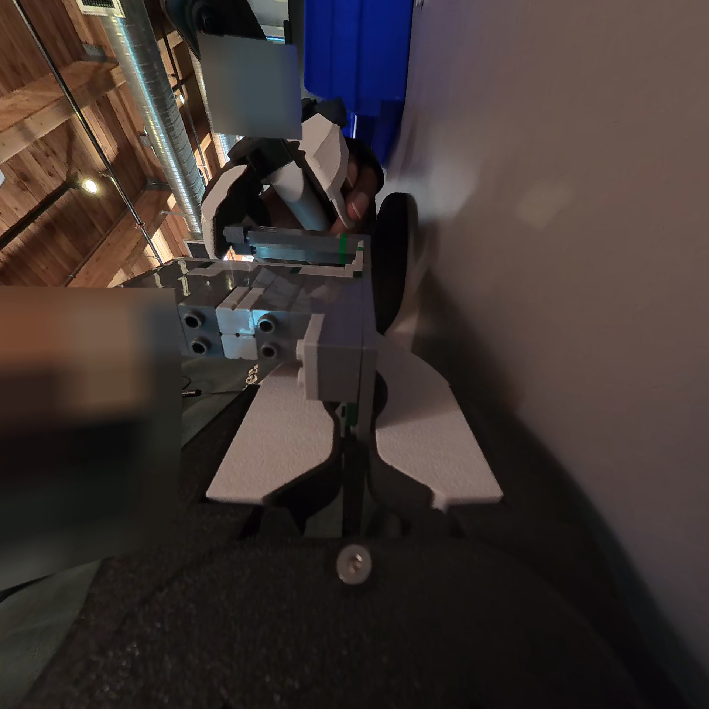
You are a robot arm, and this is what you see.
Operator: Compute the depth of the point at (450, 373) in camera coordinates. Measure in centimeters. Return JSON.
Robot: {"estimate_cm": 15.4}
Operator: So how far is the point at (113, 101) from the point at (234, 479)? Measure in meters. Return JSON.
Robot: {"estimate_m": 5.011}
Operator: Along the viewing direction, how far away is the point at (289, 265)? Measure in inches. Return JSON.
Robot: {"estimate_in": 4.6}
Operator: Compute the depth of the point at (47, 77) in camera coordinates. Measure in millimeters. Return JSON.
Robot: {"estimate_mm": 2598}
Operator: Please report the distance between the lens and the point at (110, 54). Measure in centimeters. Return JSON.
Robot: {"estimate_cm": 300.0}
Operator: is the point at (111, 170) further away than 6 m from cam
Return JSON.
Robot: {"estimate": false}
